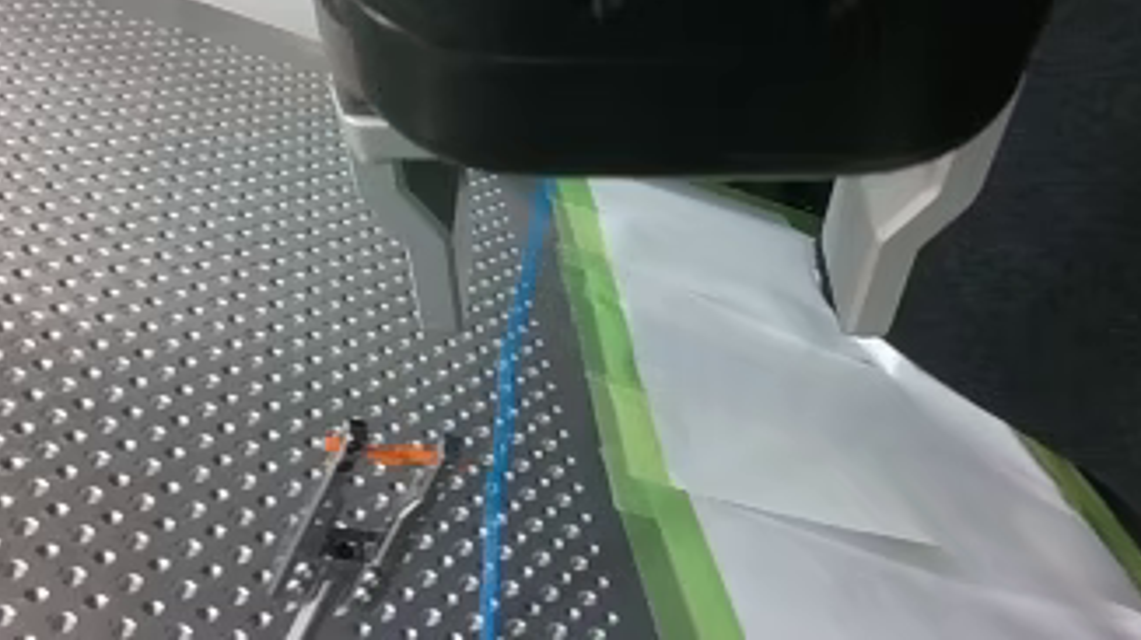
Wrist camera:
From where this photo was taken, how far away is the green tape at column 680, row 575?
54 cm

